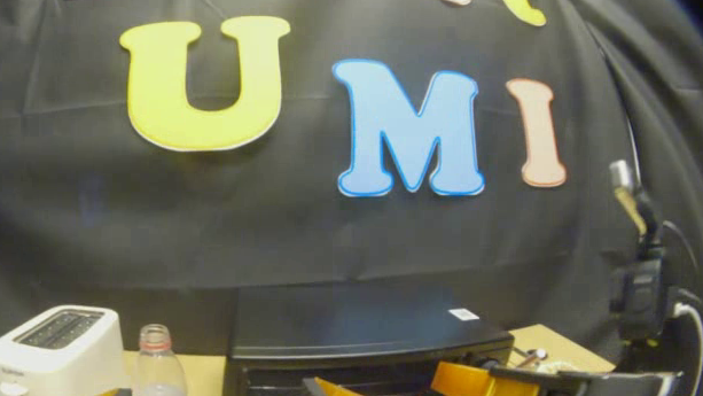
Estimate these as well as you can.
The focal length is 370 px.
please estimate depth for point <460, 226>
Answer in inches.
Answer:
32.2 in.
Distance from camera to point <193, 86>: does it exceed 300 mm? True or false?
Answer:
True.
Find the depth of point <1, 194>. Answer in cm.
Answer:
49.5 cm.
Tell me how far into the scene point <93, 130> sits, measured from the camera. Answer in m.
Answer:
0.574 m.
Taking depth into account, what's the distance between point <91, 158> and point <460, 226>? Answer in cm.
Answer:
80.1 cm.
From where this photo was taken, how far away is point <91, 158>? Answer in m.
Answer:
0.574 m.
